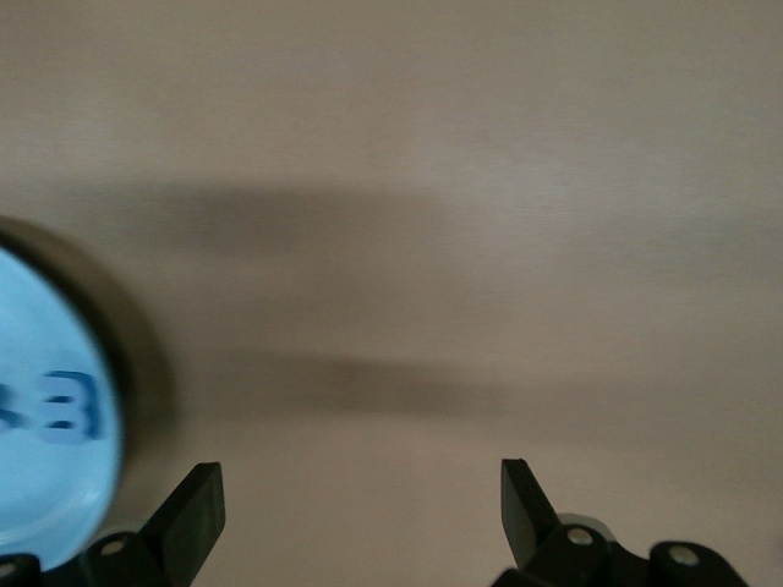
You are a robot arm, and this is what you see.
Does the blue plate near (38, 489) appear on the left or right relative to the tool tip?

Left.

How far does the arm still need to advance before the fingertips are even with the blue plate near (38, 489)? Round it.

8 cm.

how much up/down does the arm need to go, in the gripper frame, to face the blue plate near (38, 489) straight on
Round it.

Down 5 cm.

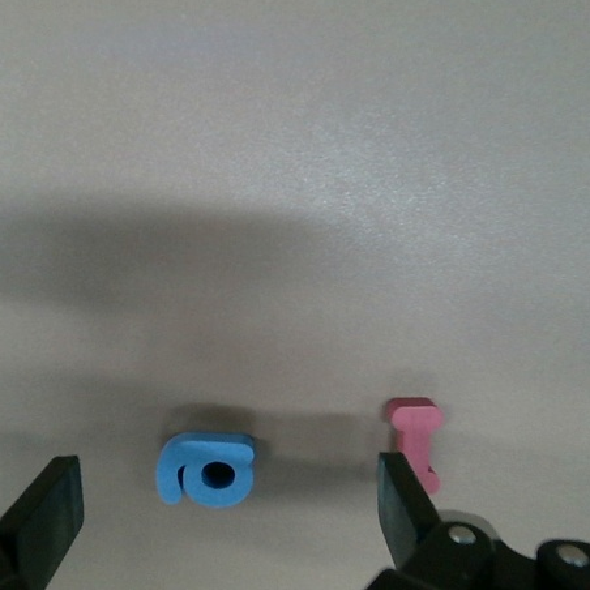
Does the pink letter near (417, 443) appear on the left or right relative to the tool tip?

Right.

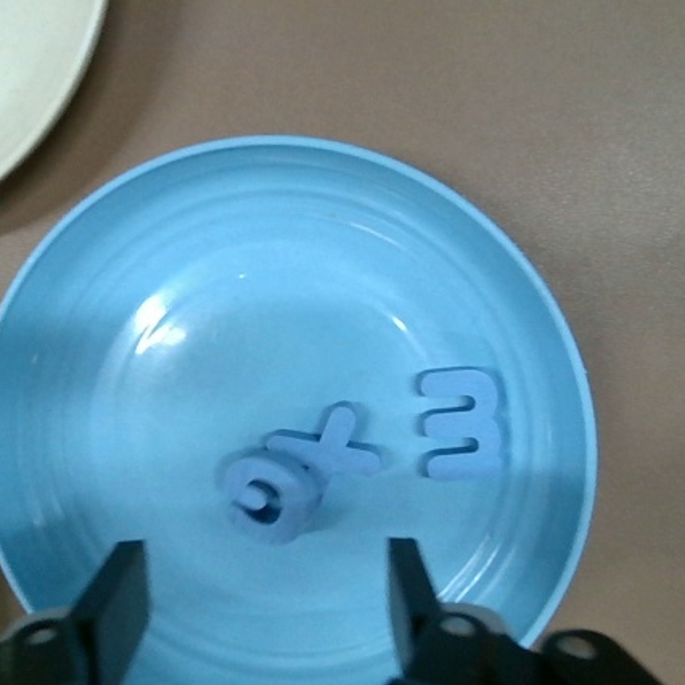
Does the blue plate near (113, 304) appear on the left or right relative to the tool tip?

Left.

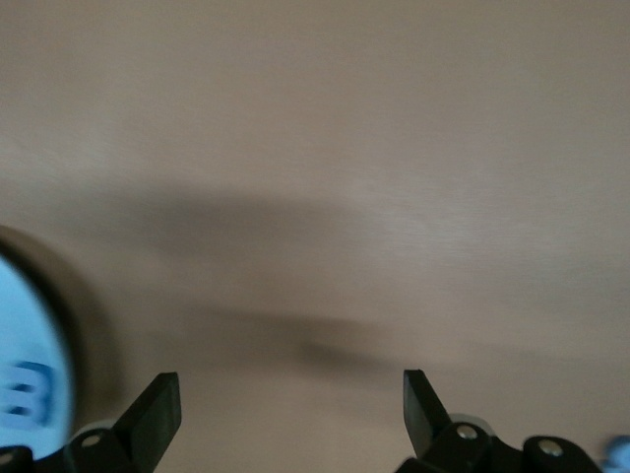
Does the blue plate near (26, 325) appear on the left or right relative to the tool tip?

Left.

